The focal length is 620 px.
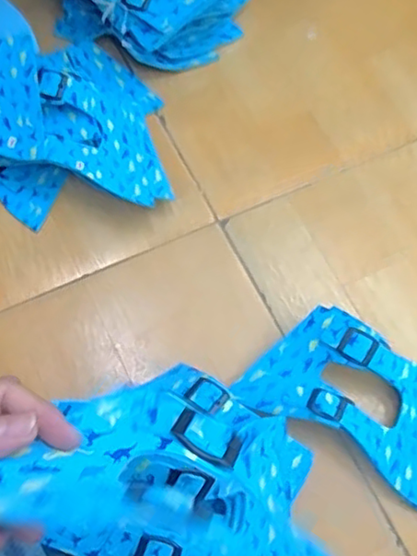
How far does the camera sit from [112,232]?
0.666m

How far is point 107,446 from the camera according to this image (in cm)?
26.9

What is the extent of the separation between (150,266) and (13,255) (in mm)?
143

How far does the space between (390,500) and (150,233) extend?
355 millimetres

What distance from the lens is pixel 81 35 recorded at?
2.518 ft

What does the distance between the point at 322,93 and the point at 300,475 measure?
0.457 m

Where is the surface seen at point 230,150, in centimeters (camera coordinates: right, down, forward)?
(2.3, -14.2, 72.9)

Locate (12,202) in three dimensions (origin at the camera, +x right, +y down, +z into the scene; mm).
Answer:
(-209, -80, 658)

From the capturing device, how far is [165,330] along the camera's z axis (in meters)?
0.625

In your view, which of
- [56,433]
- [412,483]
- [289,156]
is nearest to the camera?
[56,433]

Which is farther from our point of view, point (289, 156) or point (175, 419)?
point (289, 156)

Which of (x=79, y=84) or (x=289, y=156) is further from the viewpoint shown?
(x=289, y=156)

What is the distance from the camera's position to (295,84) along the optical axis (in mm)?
776

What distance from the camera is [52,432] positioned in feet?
0.860

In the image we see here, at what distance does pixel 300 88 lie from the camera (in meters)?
0.773

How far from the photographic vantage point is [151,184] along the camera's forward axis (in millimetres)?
663

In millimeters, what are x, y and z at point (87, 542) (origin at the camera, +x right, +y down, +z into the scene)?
(-90, 199, 445)

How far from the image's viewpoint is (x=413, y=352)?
0.648 m

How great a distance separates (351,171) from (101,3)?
331 millimetres

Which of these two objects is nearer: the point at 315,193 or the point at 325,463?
the point at 325,463

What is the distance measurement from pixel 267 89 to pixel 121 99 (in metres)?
0.174

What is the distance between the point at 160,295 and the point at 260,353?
11.7 cm

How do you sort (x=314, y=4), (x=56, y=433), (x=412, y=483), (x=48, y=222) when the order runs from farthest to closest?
(x=314, y=4)
(x=48, y=222)
(x=412, y=483)
(x=56, y=433)
